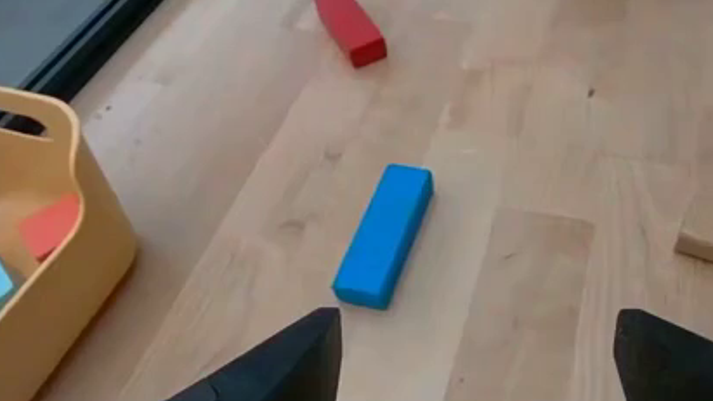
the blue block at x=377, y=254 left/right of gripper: left
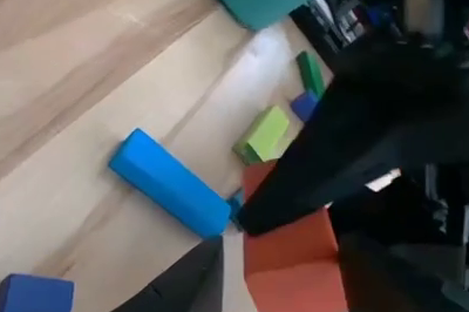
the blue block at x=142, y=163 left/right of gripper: left
